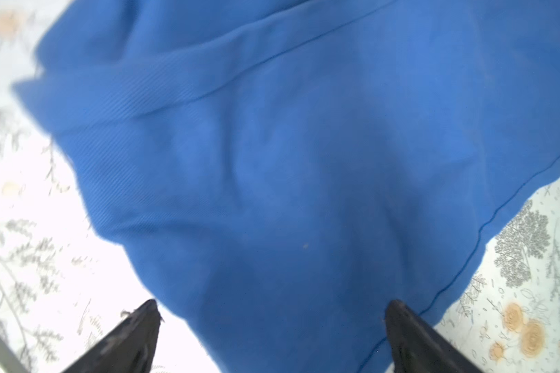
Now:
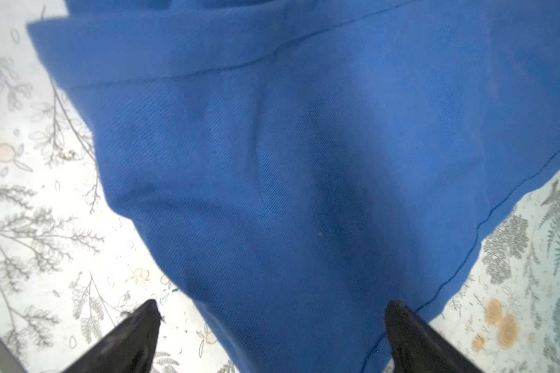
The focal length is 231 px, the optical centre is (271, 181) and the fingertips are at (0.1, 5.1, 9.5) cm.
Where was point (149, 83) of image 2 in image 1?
[114, 123]
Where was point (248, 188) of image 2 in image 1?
[227, 206]
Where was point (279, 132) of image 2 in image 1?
[253, 150]
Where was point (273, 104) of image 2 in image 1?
[244, 125]
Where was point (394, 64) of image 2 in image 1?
[370, 69]
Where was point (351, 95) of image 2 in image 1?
[328, 106]
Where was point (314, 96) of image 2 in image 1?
[286, 112]
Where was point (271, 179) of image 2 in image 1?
[251, 195]
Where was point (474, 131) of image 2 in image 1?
[468, 127]
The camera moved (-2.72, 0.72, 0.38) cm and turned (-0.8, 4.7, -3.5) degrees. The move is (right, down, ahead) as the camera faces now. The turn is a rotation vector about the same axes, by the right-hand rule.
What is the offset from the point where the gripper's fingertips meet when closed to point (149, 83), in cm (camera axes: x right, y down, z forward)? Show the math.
In image 1: (114, 123)
Lens distortion: small
Without the rotation = (114, 123) rotated by (0.8, -4.7, 3.5) degrees = (88, 105)
Disparity in x = 88 - 149 = -61 px
Pixels from centre = 88 - 271 = -183 px
Depth = (focal length × move right - pixels from centre × move ahead) / disparity = (231 × (-2.72) - (-183) × 0.38) / (-61) = (-628.32 - (-69.54)) / (-61) = -558.78 / (-61) = 9.2 cm
Right of the camera ≈ -4.9 cm
Down from the camera ≈ -3.6 cm
From the fingertips = (right, down, depth) - fingertips = (-4.9, -3.6, 9.2) - (0.1, 5.1, 9.5) = (-5.0, -8.7, -0.3) cm
Is that point where the fingertips would close? no
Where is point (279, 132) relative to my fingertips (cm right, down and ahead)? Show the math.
In image 1: (253, 150)
Lens distortion: small
Without the rotation = (253, 150) rotated by (0.8, -4.7, 3.5) degrees = (236, 145)
Disparity in x = 236 - 279 = -43 px
Pixels from centre = 236 - 271 = -35 px
Depth = (focal length × move right - pixels from centre × move ahead) / disparity = (231 × (-2.72) - (-35) × 0.38) / (-43) = (-628.32 - (-13.3)) / (-43) = -615.02 / (-43) = 14.3 cm
Right of the camera = (x - centre x) × depth / focal length = (279 - 271) × 14.3 / 231 = 0.5 cm
Down from the camera = (y - centre y) × depth / focal length = (132 - 181) × 14.3 / 231 = -3.0 cm
From the fingertips = (right, down, depth) - fingertips = (0.5, -3.0, 14.3) - (0.1, 5.1, 9.5) = (0.4, -8.1, 4.8) cm
Is that point where the fingertips would close? no
